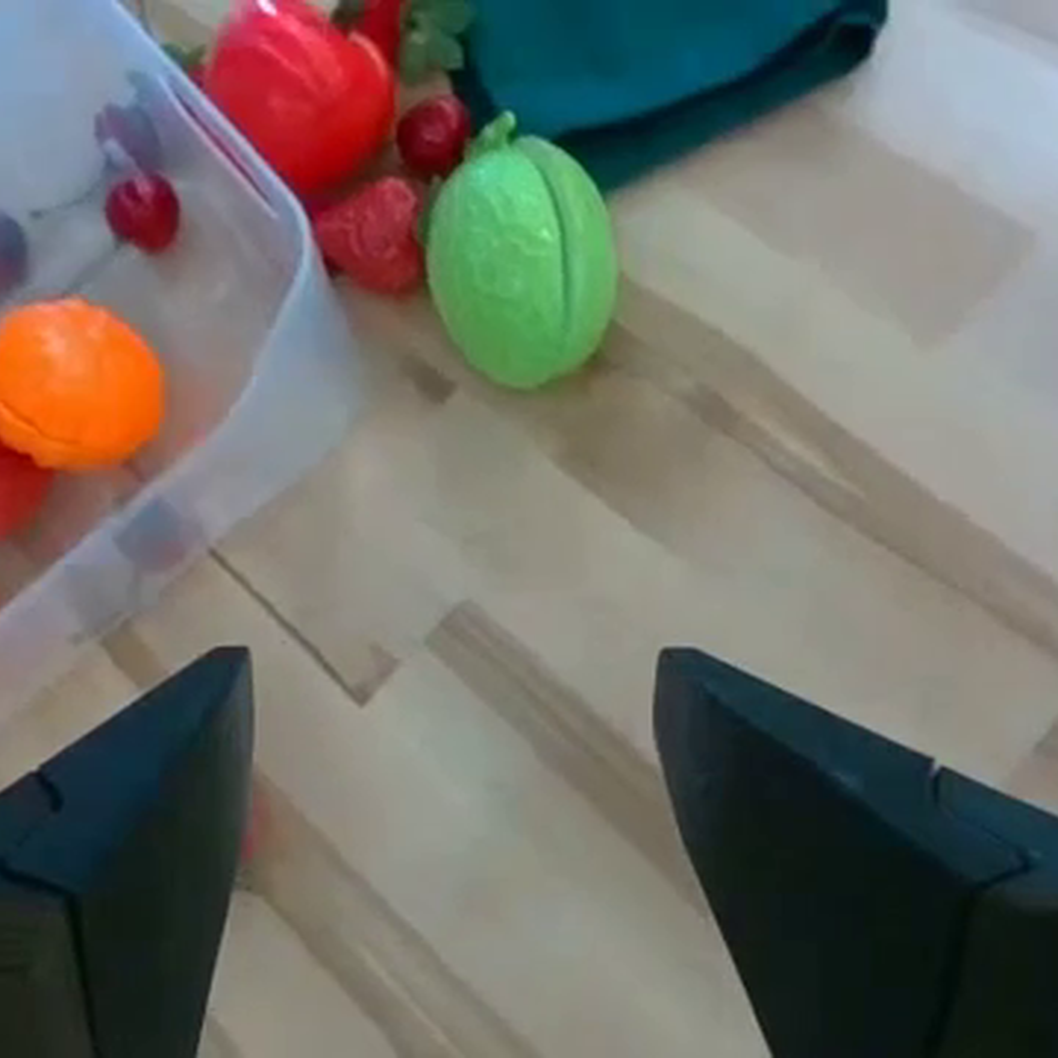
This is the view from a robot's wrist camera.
In the photo, the orange ball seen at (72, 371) appears, relative to the round lime-green toy fruit seen at (521, 248), more to the left.
Going from the round lime-green toy fruit seen at (521, 248) to the dark green cloth seen at (624, 77) in camera left/right, up/down and forward/back terms: 1.4 inches to the right, 2.5 inches up and 1.6 inches forward.
Moving the orange ball over to the red strawberry seen at (371, 221) requires a horizontal shift in the frame to the right.
Toward the orange ball, the dark green cloth seen at (624, 77) must move in the image in this vertical direction: down.
